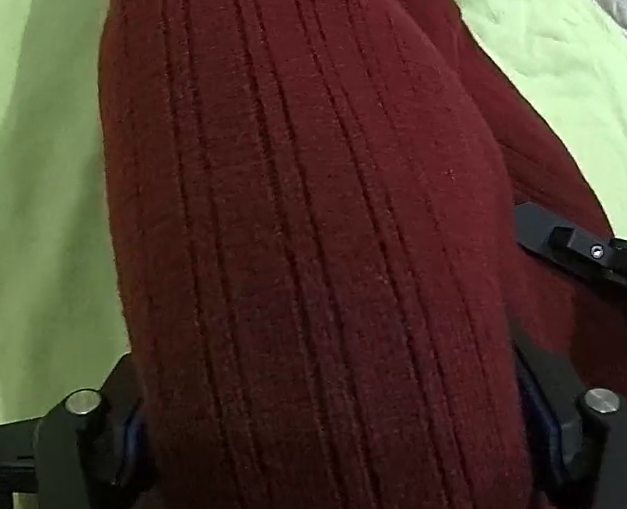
The depth at point [267, 366] is 7 cm.
From where the picture was taken, the dark red ribbed sweater at [305, 202] is about 8 cm away.
Measured point to point, point [379, 248] and point [431, 290] are 1 cm apart.
The depth of point [53, 427] is 7 cm.
